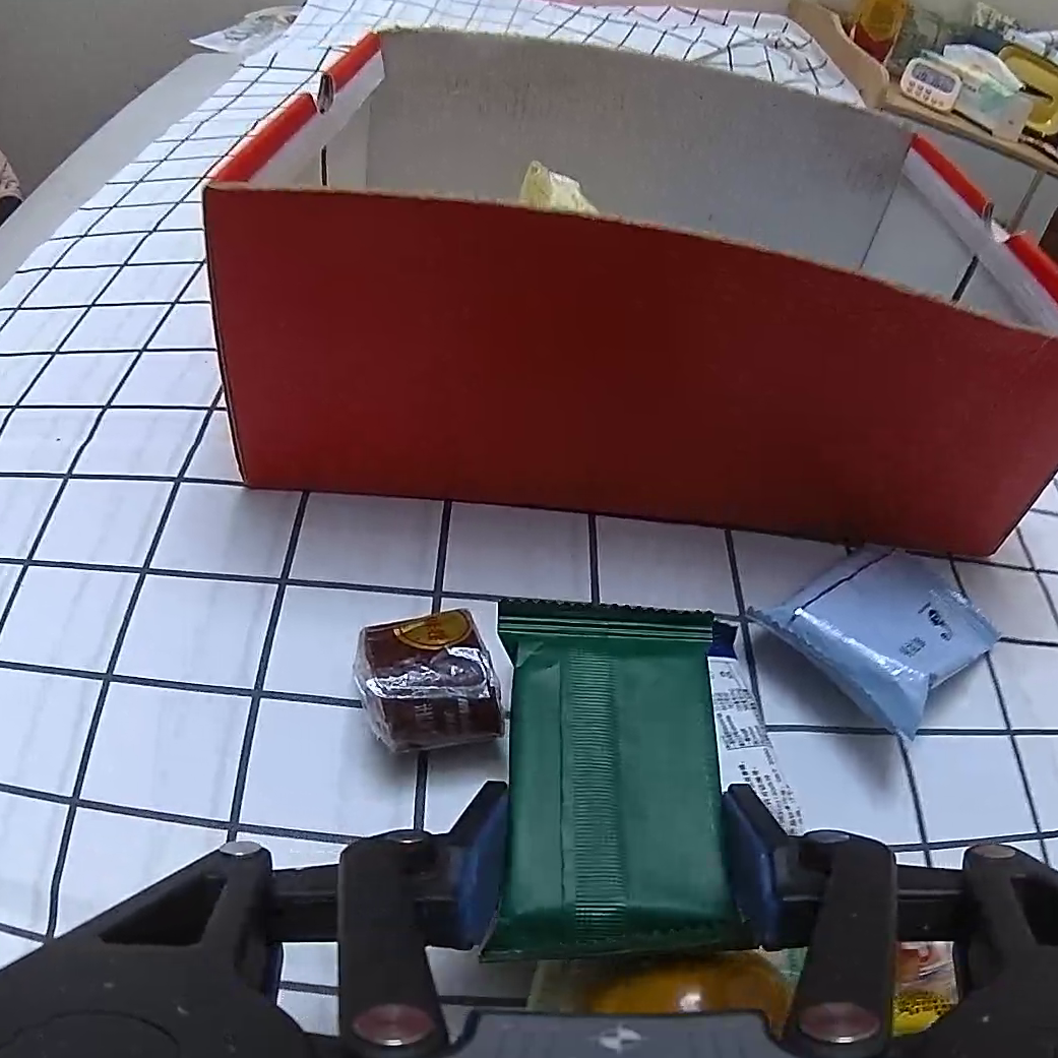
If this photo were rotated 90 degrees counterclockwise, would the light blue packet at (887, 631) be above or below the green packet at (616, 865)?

Above

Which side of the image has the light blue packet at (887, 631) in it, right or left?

Right

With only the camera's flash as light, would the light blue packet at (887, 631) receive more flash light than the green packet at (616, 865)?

No

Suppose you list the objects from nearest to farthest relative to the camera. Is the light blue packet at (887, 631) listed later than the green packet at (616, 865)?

Yes

